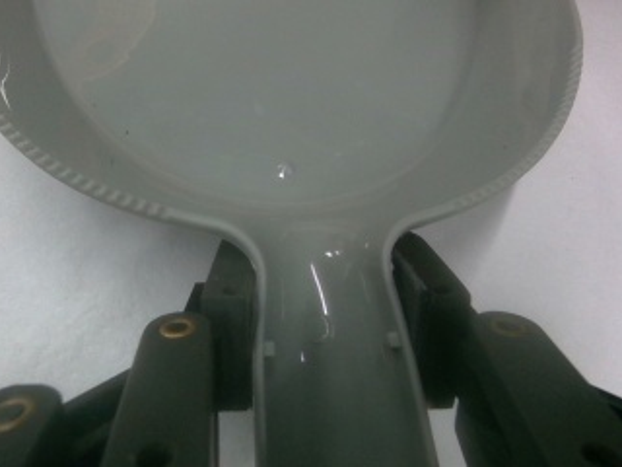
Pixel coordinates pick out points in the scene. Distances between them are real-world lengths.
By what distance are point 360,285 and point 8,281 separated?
0.314ft

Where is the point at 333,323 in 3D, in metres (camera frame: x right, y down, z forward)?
(0.004, 0.017, 0.078)

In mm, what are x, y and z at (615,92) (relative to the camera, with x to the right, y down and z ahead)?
(125, -58, 184)

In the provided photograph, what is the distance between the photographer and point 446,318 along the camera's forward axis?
0.08m

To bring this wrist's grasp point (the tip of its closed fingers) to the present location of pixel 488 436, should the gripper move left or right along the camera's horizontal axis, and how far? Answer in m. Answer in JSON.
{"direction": "right", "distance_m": 0.025}

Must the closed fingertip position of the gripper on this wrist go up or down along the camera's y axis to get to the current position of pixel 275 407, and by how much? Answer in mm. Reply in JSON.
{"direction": "down", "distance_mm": 21}

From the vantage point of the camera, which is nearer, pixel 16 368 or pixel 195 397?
pixel 195 397

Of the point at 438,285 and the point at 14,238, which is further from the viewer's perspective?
the point at 14,238

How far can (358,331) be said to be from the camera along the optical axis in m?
0.08

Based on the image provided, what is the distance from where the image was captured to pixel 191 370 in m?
0.06

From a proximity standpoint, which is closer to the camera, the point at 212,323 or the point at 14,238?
the point at 212,323

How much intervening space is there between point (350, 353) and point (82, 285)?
0.08m

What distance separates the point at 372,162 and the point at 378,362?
2.97 inches

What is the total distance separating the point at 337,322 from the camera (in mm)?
78

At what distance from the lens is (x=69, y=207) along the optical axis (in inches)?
4.66

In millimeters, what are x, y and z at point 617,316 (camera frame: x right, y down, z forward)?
(100, 27, 146)

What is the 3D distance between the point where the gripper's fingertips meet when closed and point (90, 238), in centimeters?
6.4

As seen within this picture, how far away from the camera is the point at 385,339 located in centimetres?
7.6

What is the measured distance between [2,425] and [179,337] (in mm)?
25

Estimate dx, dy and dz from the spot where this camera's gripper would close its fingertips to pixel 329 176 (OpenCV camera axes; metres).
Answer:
(0.005, -0.025, 0.012)

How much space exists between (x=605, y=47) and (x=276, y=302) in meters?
0.20

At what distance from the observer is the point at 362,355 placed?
0.07 metres

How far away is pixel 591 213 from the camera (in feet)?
0.52

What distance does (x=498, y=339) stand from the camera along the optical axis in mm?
68

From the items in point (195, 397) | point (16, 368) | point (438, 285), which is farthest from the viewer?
point (16, 368)

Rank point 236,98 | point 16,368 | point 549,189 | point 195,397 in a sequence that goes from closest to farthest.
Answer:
point 195,397 → point 16,368 → point 236,98 → point 549,189
